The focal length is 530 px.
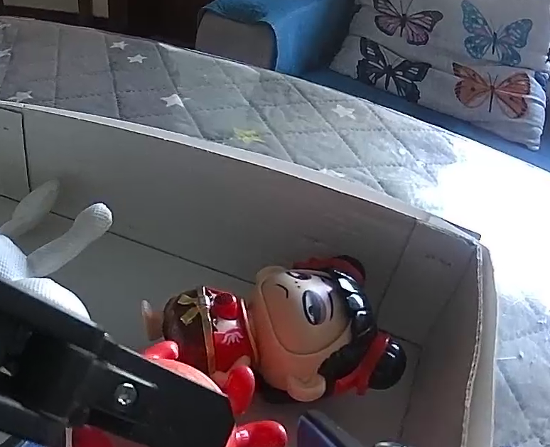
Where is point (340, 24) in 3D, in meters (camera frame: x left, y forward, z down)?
(-0.211, 1.497, -0.592)

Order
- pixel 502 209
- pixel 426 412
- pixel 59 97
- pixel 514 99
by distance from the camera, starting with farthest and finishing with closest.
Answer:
1. pixel 514 99
2. pixel 59 97
3. pixel 502 209
4. pixel 426 412

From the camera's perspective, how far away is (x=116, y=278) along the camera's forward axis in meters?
0.26

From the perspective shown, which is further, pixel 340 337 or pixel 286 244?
pixel 286 244

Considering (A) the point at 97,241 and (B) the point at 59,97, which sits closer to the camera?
(A) the point at 97,241

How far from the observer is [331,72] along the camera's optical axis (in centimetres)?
143.3

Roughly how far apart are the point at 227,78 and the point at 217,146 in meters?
0.27

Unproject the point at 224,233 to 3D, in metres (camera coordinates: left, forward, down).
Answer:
(0.025, 0.261, 0.005)

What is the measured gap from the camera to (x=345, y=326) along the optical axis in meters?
0.20

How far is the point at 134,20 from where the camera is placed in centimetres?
243.4

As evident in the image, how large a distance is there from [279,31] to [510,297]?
3.314 ft

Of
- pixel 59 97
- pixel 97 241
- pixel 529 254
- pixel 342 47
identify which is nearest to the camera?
pixel 97 241

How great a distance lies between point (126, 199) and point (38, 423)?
0.21 metres

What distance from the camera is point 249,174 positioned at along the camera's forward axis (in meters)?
0.24

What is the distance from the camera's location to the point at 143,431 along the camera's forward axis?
106 millimetres

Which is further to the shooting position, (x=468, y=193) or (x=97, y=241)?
(x=468, y=193)

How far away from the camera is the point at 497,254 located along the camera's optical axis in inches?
13.07

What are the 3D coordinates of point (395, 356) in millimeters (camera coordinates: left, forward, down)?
(-47, 193, 49)

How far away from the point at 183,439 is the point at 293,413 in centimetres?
10.4

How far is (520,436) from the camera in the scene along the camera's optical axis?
0.22m

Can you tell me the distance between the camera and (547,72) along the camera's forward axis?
52.40 inches

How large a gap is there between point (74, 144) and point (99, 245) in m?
0.06

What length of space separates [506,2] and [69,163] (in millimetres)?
1407
